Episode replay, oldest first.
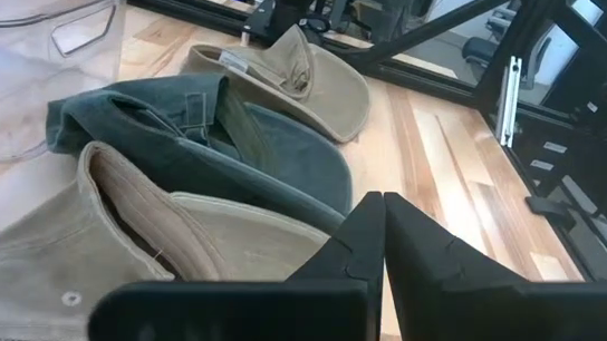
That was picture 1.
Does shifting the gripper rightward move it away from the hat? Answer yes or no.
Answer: yes
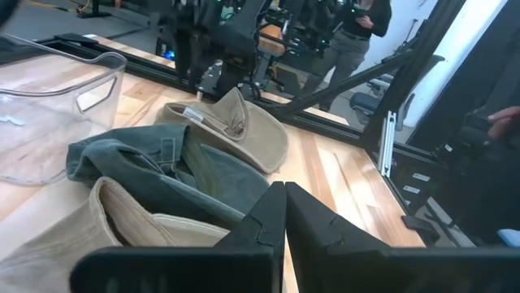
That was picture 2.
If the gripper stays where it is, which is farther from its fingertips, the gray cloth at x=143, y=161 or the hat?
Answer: hat
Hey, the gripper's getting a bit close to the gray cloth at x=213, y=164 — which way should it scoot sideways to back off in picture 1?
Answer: right
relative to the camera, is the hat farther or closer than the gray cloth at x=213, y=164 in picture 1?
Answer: farther
